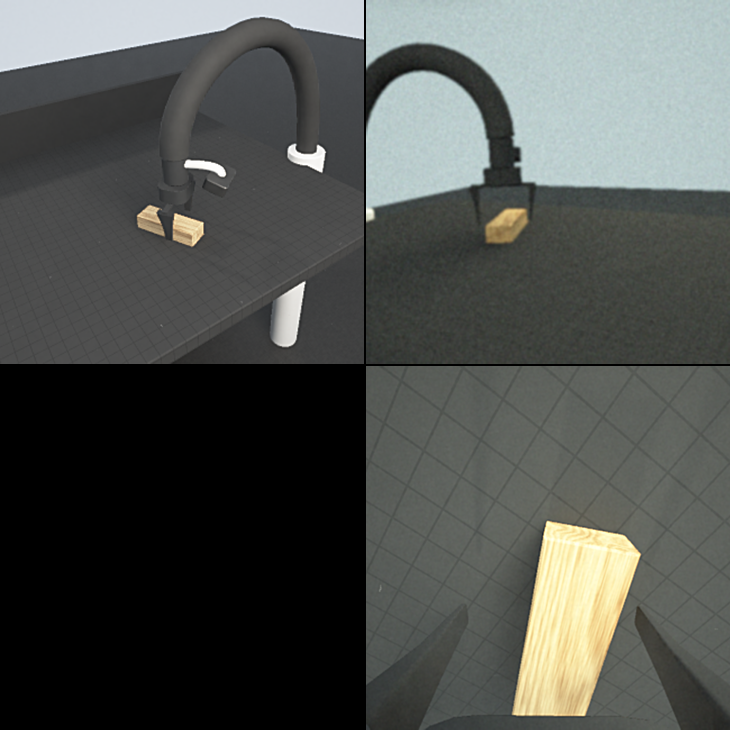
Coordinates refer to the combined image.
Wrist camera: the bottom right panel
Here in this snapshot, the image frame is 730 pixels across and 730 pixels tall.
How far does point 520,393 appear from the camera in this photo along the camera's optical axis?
0.342 feet

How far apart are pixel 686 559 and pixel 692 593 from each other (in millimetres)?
23

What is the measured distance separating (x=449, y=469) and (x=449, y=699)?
0.168 m

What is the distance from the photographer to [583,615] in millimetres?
109

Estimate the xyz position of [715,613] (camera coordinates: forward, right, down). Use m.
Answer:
(0.139, 0.103, 0.041)

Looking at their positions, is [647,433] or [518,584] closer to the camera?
[647,433]

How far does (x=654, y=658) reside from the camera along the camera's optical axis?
10.2cm

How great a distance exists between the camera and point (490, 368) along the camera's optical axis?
102 mm

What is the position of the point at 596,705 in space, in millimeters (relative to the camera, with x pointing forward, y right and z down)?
(171, 37, 119)

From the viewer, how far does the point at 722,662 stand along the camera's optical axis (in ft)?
0.496

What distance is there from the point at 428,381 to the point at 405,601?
0.123 metres

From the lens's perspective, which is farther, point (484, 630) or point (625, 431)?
point (484, 630)

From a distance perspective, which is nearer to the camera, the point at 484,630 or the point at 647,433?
the point at 647,433

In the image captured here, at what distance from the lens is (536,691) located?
0.128 meters

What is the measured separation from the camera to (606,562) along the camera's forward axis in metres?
0.099

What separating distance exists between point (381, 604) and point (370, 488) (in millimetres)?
73

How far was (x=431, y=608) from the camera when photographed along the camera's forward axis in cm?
14.8

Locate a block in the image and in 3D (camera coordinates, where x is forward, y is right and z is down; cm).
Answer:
(572, 618), at (11.0, 1.2, 3.4)
